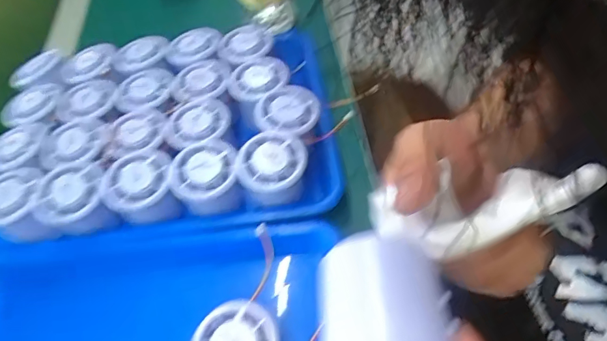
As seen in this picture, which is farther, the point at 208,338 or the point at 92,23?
the point at 92,23

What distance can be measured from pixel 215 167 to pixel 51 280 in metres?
0.168

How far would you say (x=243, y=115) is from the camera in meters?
0.421

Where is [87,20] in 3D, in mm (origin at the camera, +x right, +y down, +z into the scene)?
(-428, -297, 855)

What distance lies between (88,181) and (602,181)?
0.358m

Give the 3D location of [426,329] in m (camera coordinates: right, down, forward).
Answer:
(0.048, 0.063, 0.170)

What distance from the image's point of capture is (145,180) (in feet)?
1.188

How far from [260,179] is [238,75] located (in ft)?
0.423

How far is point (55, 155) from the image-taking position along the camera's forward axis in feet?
1.270

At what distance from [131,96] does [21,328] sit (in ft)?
0.734

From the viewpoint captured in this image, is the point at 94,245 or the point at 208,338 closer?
the point at 208,338

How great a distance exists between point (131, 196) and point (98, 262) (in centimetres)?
6.3

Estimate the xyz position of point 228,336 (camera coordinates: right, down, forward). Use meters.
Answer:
(-0.049, 0.109, 0.282)

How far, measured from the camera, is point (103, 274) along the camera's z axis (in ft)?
1.192

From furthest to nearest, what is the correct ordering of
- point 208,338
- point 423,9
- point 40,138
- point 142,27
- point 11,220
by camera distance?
point 142,27 → point 423,9 → point 40,138 → point 11,220 → point 208,338

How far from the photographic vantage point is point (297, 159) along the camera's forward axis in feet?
1.199

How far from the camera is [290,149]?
0.370 meters

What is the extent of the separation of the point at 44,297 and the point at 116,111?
0.571 feet

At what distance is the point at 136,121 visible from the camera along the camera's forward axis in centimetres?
40.3

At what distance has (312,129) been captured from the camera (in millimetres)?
387

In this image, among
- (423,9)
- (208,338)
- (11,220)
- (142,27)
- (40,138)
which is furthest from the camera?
(142,27)

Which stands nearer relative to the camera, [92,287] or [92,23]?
[92,287]

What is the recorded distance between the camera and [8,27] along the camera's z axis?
91.5 cm
